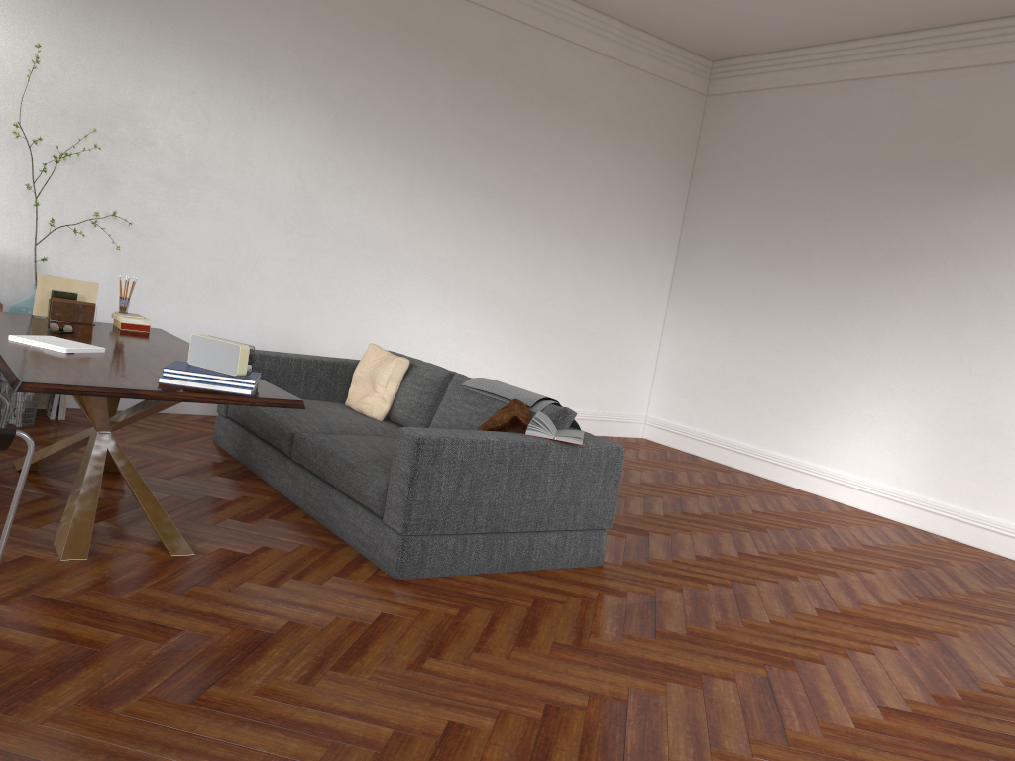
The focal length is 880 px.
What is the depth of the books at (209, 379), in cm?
351.4
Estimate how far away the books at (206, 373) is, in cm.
351.2
